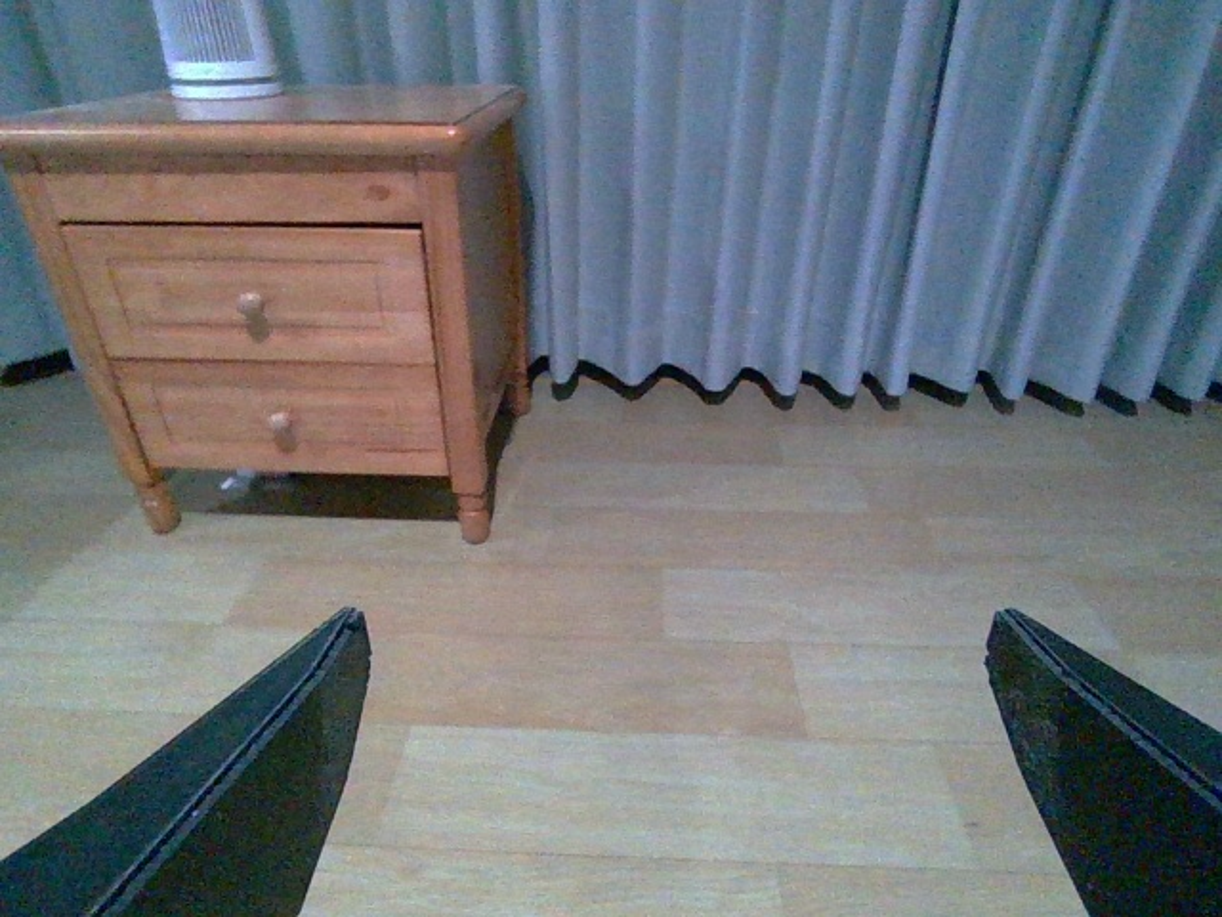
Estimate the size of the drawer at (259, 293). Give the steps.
Real size ≈ 35.6 cm
Endpoints: (85, 291), (427, 296)
Apparent size = √((427 − 85)² + (296 − 291)²) = 342 px
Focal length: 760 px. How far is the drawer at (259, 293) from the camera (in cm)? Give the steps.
Depth = focal length × real size / apparent size = 760 × 35.6 / 342 = 79.1 cm
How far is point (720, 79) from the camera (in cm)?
101.5
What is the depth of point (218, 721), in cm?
7.7
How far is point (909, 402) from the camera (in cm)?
132.6
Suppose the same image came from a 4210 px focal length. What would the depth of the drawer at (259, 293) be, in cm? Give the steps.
Depth = focal length × real size / apparent size = 4210 × 35.6 / 342 = 438.2 cm
